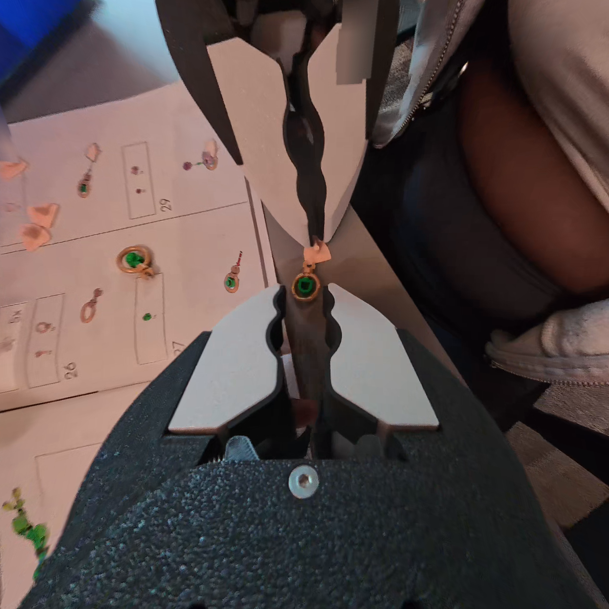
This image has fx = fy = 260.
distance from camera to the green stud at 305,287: 0.156 m.
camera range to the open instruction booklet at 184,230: 0.166 m.
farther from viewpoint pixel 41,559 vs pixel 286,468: Pixel 41,559.
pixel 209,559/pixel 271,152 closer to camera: Pixel 209,559.
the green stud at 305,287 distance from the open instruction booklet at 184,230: 0.088 m.
